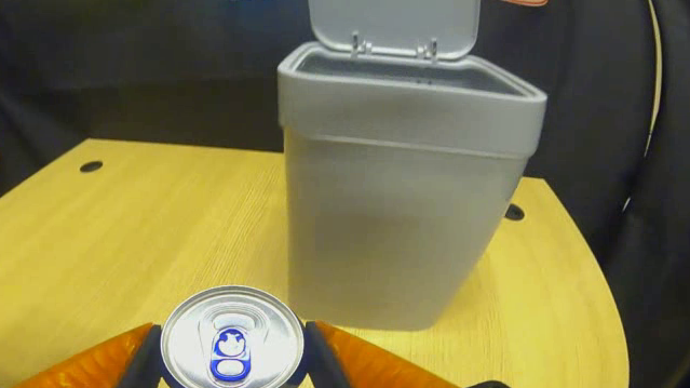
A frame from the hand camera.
> What distance separates pixel [339, 359] from the camera?
Options: 121 mm | 187 mm
121 mm
> Estimate the camera's range to pixel [397, 241].
Options: 270 mm | 191 mm
270 mm
> Check: pixel [508, 277] nearer than 300 mm to camera?
Options: Yes | No
No
> Depth reading at pixel [307, 96]?
Options: 198 mm | 93 mm
198 mm
> Determine whether pixel [400, 302] is positioned at a distance of less than 600 mm from the camera.
Options: Yes | No
Yes
> Estimate the distance between the camera and pixel [253, 158].
Options: 2357 mm | 1255 mm | 669 mm | 4426 mm
669 mm
